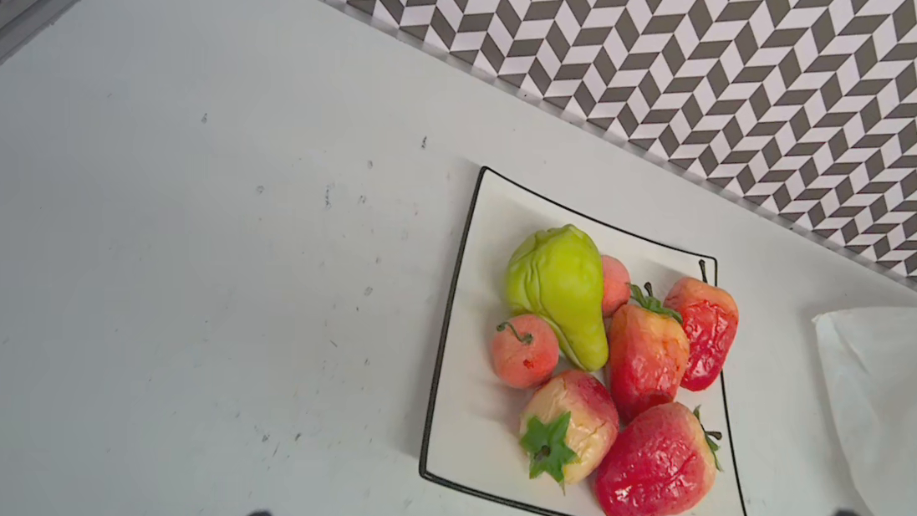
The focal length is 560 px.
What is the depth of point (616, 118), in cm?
57.7
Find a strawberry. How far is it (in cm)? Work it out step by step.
Pixel: (659, 468)
Endpoints: (604, 510), (705, 430)
Size in the image = √((705 - 604)² + (510 - 430)²) = 129 px
Physical size ≈ 7.5 cm
Depth = focal length · physical size / size in the image = 560 · 7.5 / 129 = 32.6 cm
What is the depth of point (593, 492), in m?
0.35
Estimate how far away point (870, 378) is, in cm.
52.8
